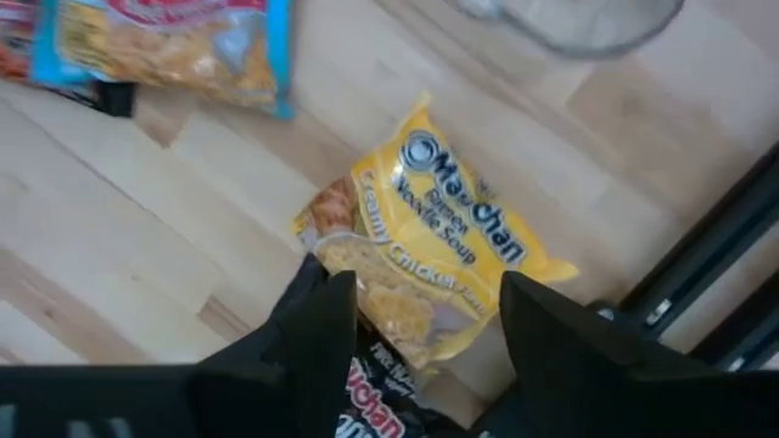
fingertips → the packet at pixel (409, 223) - 10.0 centimeters
